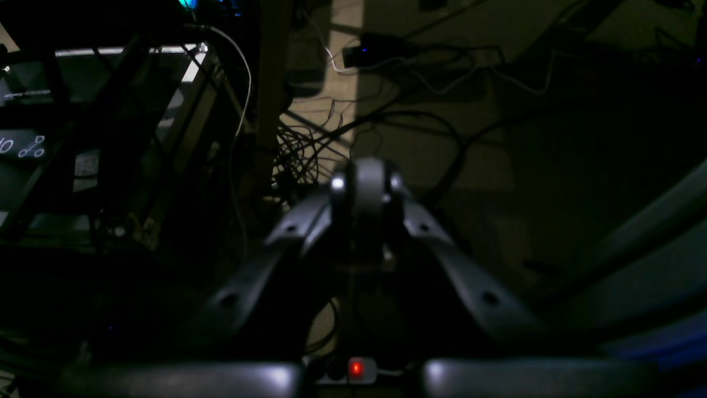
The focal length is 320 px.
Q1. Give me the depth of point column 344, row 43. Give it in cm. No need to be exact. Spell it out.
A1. One hundred thirty-two centimetres

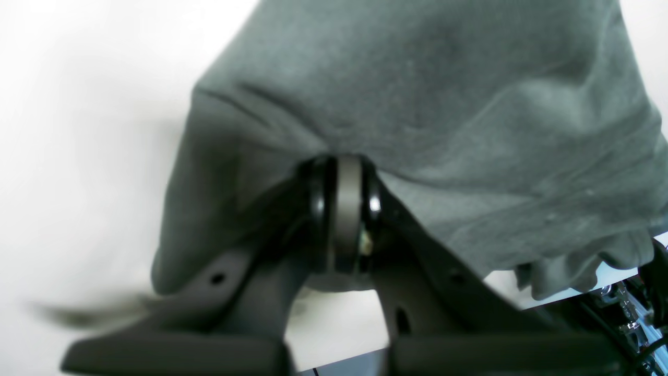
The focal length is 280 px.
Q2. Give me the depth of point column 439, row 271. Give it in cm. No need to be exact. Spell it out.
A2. Seven centimetres

